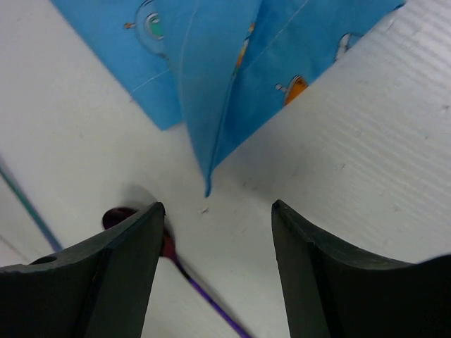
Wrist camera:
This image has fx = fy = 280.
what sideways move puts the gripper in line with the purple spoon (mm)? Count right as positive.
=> -71
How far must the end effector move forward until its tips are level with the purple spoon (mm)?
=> 18
